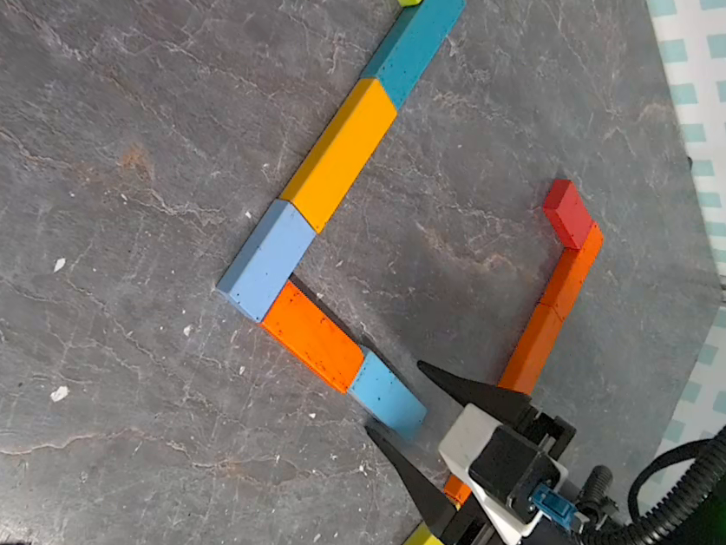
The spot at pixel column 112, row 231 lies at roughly 0.26 m from the camera.
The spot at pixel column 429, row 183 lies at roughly 0.43 m from the camera.
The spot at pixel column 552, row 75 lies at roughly 0.52 m from the camera.
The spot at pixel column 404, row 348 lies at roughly 0.44 m from the camera.
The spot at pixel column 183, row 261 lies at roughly 0.30 m from the camera.
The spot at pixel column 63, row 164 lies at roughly 0.24 m from the camera.
